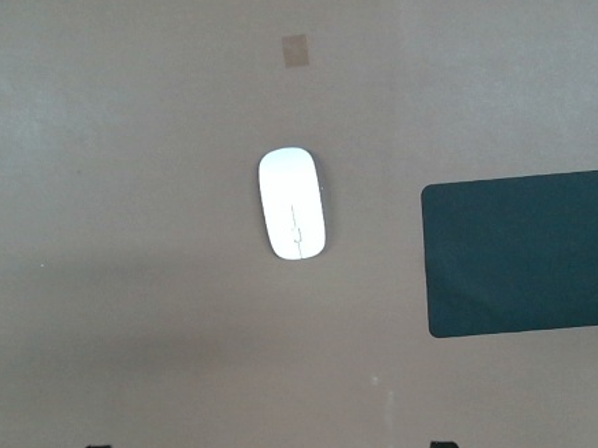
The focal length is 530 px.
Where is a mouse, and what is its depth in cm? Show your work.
Location: (286, 169)
Edges: (283, 147), (301, 258)
Span in pixels = √((301 - 283)² + (258 - 147)²) = 112 px
Real span ≈ 11.3 cm
Depth = focal length × real span / span in pixels = 530 × 11.3 / 112 = 53.5 cm
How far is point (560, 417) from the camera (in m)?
0.578
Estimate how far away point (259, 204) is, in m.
0.546
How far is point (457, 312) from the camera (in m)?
0.560
